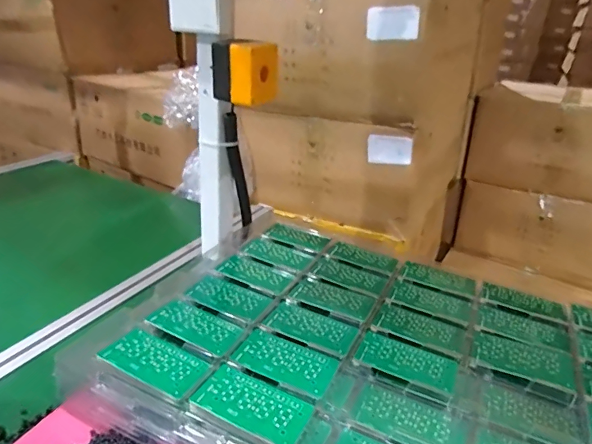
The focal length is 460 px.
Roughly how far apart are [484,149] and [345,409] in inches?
49.69

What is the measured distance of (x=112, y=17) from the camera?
4.800ft

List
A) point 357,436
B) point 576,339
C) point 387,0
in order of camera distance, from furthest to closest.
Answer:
point 387,0, point 576,339, point 357,436

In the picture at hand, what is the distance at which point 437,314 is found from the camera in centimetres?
59.8

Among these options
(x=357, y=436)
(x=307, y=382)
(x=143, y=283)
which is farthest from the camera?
(x=143, y=283)

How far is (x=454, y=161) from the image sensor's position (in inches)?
57.42

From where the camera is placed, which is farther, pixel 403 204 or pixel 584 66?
pixel 584 66

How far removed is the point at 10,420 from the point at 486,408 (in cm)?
48.9

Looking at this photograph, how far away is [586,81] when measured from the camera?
90.11 inches

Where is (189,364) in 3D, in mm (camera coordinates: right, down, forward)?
(-113, 150, 481)

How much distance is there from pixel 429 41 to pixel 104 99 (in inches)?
36.97

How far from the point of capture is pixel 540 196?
57.18 inches

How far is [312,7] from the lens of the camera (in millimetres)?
972

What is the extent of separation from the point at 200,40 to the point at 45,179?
62.3 centimetres

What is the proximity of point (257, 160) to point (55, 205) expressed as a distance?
0.516 metres

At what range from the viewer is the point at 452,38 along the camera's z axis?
1.043m

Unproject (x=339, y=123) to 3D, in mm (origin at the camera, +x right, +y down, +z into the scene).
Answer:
(104, -233, 1083)

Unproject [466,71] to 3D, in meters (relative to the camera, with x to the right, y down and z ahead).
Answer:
(0.472, -0.416, 1.264)

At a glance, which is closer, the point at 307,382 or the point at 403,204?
the point at 307,382

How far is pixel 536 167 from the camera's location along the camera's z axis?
1431mm

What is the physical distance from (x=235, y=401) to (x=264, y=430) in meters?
0.041

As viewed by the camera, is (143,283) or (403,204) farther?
(403,204)

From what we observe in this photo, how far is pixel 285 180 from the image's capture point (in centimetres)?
122.9
